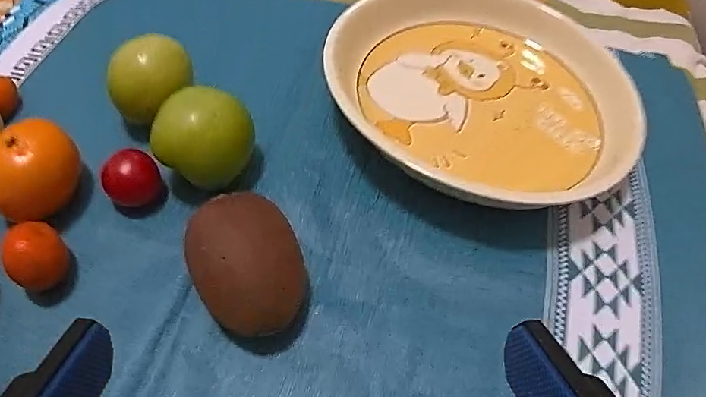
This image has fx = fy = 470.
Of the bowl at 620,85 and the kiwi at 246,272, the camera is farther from the bowl.
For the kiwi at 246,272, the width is 1.9 in.
